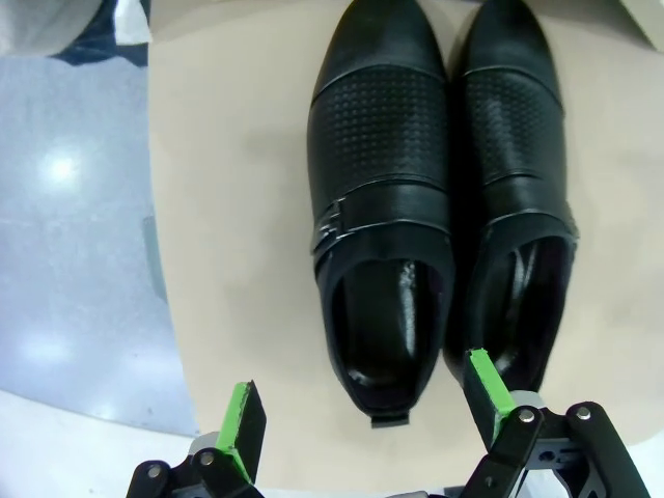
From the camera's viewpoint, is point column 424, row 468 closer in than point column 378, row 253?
no

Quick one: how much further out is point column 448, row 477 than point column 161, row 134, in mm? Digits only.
94

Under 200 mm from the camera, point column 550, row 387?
no

